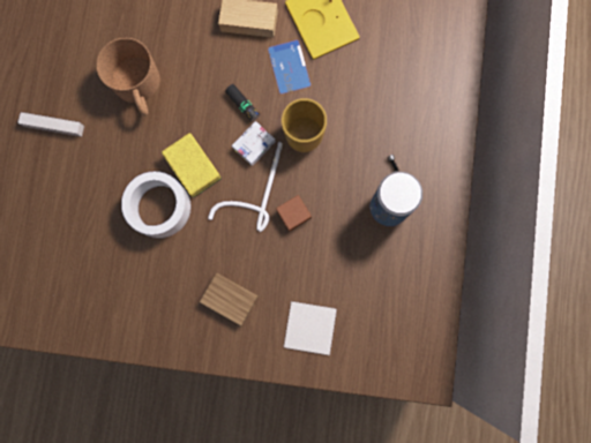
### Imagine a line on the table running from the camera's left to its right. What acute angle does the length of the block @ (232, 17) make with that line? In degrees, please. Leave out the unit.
7

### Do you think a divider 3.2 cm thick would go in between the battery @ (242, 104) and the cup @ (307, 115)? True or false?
True

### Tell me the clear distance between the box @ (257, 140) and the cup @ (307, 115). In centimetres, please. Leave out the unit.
1.9

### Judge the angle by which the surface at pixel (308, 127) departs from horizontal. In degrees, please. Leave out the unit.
0

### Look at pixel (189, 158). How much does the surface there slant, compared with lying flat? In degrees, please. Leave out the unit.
0

